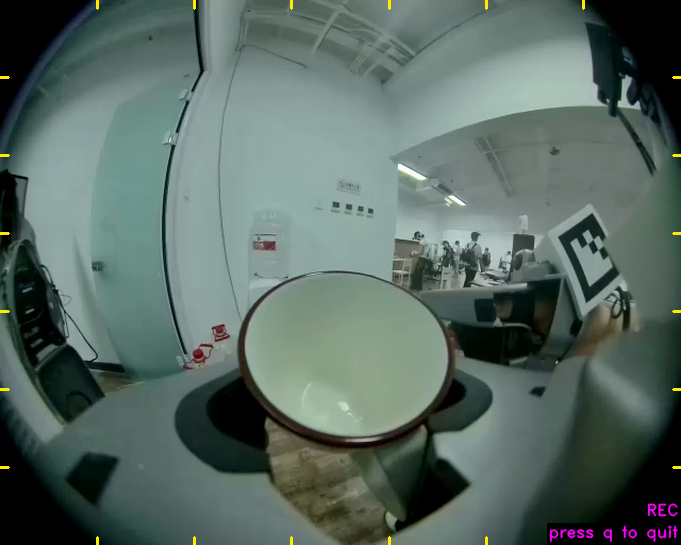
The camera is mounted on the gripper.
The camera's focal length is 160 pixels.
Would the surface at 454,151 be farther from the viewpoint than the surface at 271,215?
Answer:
Yes
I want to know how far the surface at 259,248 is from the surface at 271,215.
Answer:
About 0.2 metres
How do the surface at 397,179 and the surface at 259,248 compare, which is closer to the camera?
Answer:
The surface at 259,248
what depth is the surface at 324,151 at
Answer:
About 1.2 metres
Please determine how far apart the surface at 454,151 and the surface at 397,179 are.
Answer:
About 2.9 metres
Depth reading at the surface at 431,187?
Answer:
About 4.0 metres
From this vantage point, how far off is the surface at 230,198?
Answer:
About 1.0 metres
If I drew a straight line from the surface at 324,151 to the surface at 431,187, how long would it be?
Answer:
About 4.1 metres
